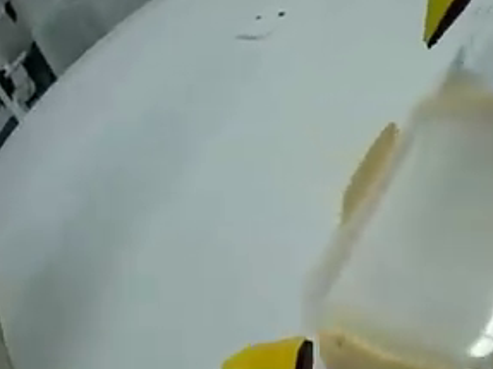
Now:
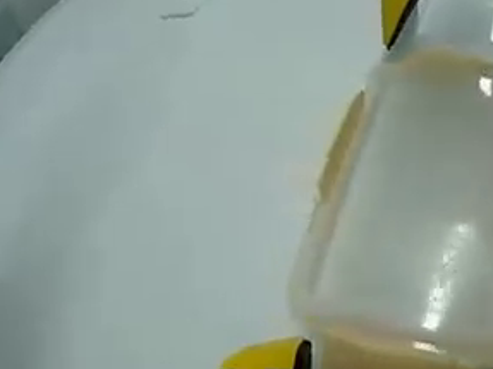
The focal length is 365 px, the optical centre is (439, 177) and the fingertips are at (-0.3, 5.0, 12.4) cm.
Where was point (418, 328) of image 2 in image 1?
[416, 336]
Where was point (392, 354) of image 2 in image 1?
[389, 358]
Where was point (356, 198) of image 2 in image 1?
[379, 219]
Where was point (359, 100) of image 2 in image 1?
[389, 132]
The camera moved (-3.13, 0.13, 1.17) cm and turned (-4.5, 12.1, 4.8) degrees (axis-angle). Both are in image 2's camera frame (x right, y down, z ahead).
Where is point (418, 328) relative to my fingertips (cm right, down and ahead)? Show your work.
Match in image 1: (416, 336)
Lens distortion: large, but it has little effect on this depth
Corrected for the turn = (416, 336) rotated by (4.5, -12.1, -4.8) degrees = (351, 312)
Parallax in x = 351 - 418 = -67 px
Pixels from centre = 351 - 439 = -88 px
Depth = (focal length * move right - pixels from centre * move ahead) / parallax = (365 * (-3.13) - (-88) * 1.17) / (-67) = (-1142.45 - (-102.96)) / (-67) = -1039.49 / (-67) = 15.5 cm
Right of the camera ~ -0.9 cm
Down from the camera ~ 6.8 cm
From the fingertips = (right, down, depth) - fingertips = (-0.9, 6.8, 15.5) - (-0.3, 5.0, 12.4) = (-0.6, 1.8, 3.1) cm
Between the fingers? no
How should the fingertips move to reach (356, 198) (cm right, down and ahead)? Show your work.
Match in image 1: (379, 219)
Lens distortion: small
Corrected for the turn = (379, 219) rotated by (4.5, -12.1, -4.8) degrees = (299, 200)
Parallax in x = 299 - 356 = -57 px
Pixels from centre = 299 - 439 = -140 px
Depth = (focal length * move right - pixels from centre * move ahead) / parallax = (365 * (-3.13) - (-140) * 1.17) / (-57) = (-1142.45 - (-163.8)) / (-57) = -978.65 / (-57) = 17.2 cm
Right of the camera = (x - centre x) * depth / focal length = (356 - 439) * 17.2 / 365 = -3.9 cm
Down from the camera = (y - centre y) * depth / focal length = (198 - 177) * 17.2 / 365 = 1.0 cm
From the fingertips = (right, down, depth) - fingertips = (-3.9, 1.0, 17.2) - (-0.3, 5.0, 12.4) = (-3.6, -4.0, 4.8) cm
Between the fingers? no
